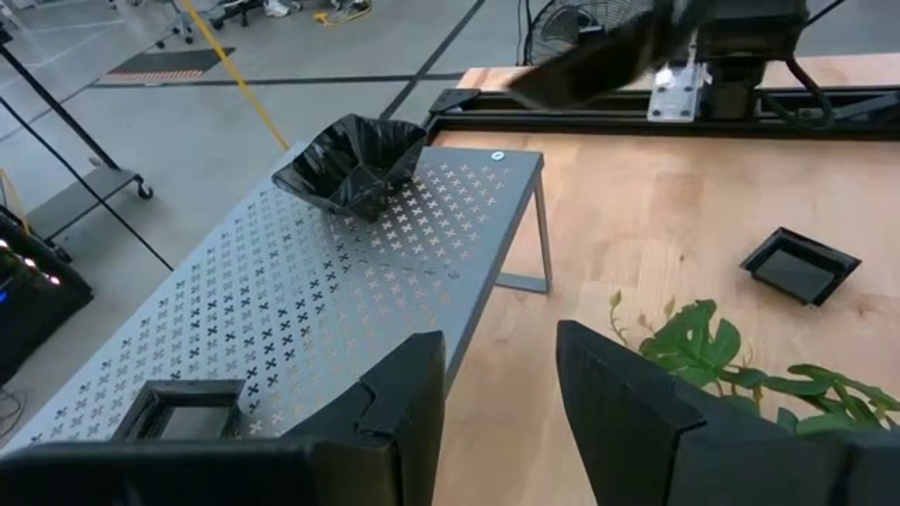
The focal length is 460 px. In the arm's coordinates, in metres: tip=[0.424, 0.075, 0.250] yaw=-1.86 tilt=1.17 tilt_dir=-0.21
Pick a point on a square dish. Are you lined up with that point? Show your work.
Square dish: pixel (176, 409)
Where the gripper would land, going straight down: below the picture
Error right in the picture: about -0.174 m
Error up in the picture: about 0.048 m
Picture right, in the arm's axes = (cos(yaw), sin(yaw)) = (cos(-1.86), sin(-1.86)) = (-0.285, -0.958)
Picture up, in the arm's axes = (-sin(yaw), cos(yaw)) = (0.958, -0.285)
Move = error right * picture right + error up * picture up = -0.174 * (-0.285, -0.958) + 0.048 * (0.958, -0.285) = (0.096, 0.153) m
Target = tip + move = (0.424, 0.075) + (0.096, 0.153) = (0.520, 0.228) m
Length of the move = sqrt(0.096^2 + 0.153^2) = 0.181 m
Lined up (within 0.02 m)? 0.181 >= 0.02, so no
